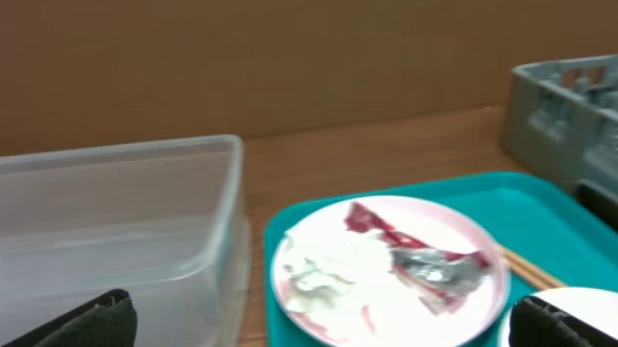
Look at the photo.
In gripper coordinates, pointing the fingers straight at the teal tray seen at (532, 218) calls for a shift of 8.2 inches to the right and 5.5 inches down.
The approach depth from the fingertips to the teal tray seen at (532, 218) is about 10.3 inches.
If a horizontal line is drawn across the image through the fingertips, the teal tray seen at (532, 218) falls above it.
